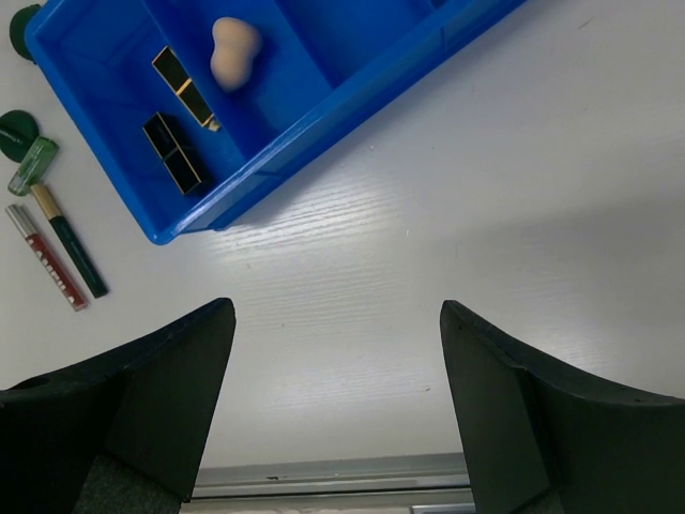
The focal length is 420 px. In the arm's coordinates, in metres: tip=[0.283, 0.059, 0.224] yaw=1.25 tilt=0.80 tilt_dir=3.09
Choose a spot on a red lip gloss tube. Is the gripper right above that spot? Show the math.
Red lip gloss tube: at (23, 222)
Spot straight below the gripper: (413, 250)
Error right in the picture ≈ -0.407 m
Error up in the picture ≈ 0.019 m
Picture right, in the arm's axes = (cos(yaw), sin(yaw)) = (cos(1.25), sin(1.25)) = (0.315, 0.949)
Picture up, in the arm's axes = (-sin(yaw), cos(yaw)) = (-0.949, 0.315)
Move = error right * picture right + error up * picture up = -0.407 * (0.315, 0.949) + 0.019 * (-0.949, 0.315) = (-0.146, -0.380) m
Goal = tip + move = (0.283, 0.059) + (-0.146, -0.380) = (0.137, -0.321) m
Distance to move = sqrt((-0.146)^2 + (-0.380)^2) = 0.407 m
Lined up (within 0.02 m)? 0.407 >= 0.02, so no
